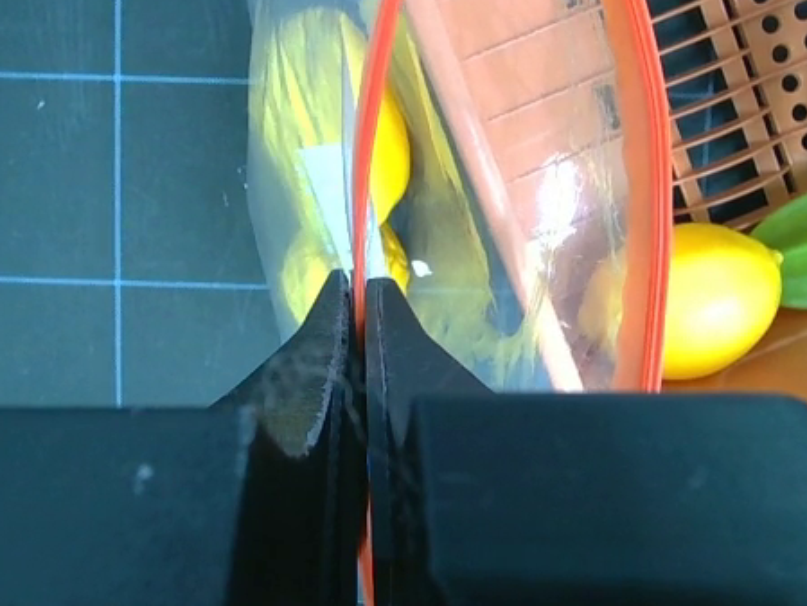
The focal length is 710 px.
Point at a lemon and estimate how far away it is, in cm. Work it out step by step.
Position in the image: (723, 272)
Endpoints: (717, 370), (730, 228)
Size in pixels = √((730 − 717)² + (370 − 228)²) = 143 px
Physical size ≈ 6.1 cm
Depth = focal length × physical size / size in pixels = 710 × 6.1 / 143 = 30.3 cm
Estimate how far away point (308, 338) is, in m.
0.104
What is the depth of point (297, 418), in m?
0.074
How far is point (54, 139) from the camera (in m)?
0.366
